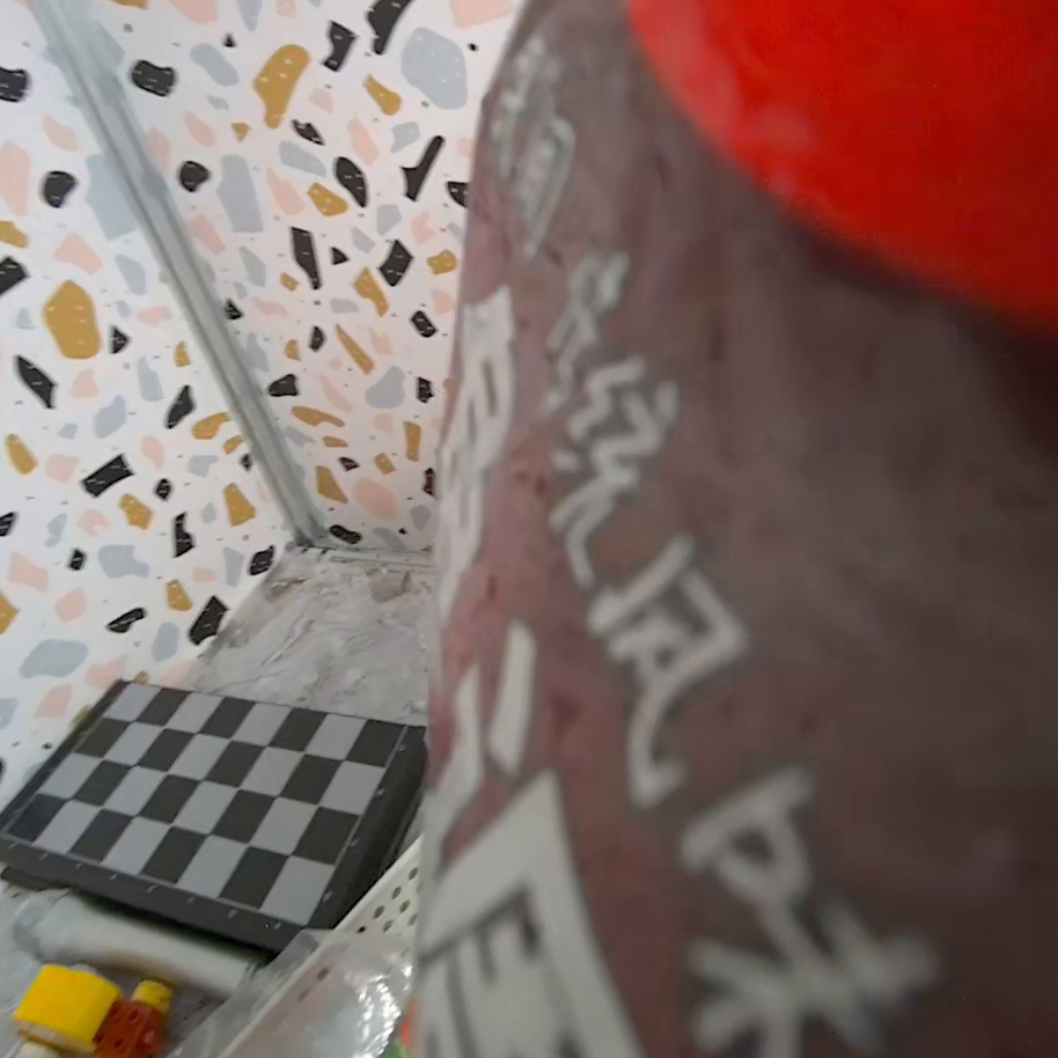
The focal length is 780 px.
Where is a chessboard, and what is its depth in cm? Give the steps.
Location: (212, 810)
Edges: (177, 924), (219, 696)
Apparent size = √((219 - 177)² + (924 - 696)²) = 232 px
True size ≈ 19.4 cm
Depth = focal length × true size / apparent size = 780 × 19.4 / 232 = 65.2 cm
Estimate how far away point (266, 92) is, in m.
0.68
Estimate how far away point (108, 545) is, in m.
0.76
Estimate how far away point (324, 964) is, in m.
0.45
